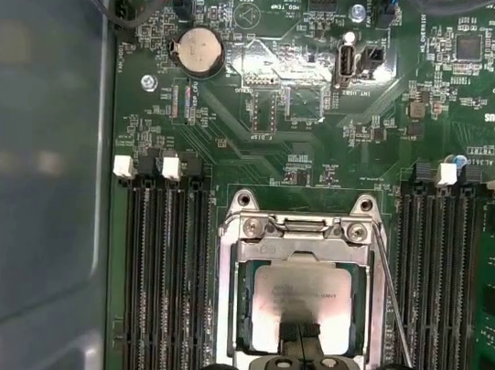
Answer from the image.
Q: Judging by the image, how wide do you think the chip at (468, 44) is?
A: 1.1 cm
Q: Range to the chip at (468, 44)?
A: 16.5 cm
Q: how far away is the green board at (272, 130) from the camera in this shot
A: 16.6 cm
